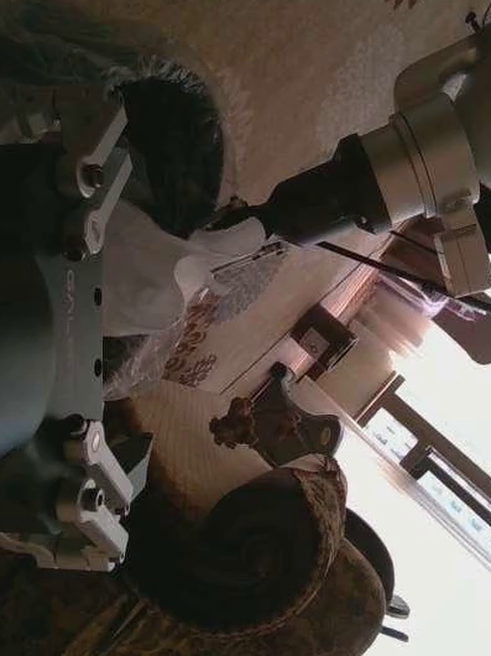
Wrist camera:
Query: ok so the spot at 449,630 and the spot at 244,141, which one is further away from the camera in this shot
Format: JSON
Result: {"value": "spot at 449,630"}
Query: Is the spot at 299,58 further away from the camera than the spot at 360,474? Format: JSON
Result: {"value": false}
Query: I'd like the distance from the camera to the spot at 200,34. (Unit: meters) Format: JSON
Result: {"value_m": 0.707}
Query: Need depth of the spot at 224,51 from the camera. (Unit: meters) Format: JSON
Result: {"value_m": 0.767}
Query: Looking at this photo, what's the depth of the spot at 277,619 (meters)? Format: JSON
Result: {"value_m": 0.795}
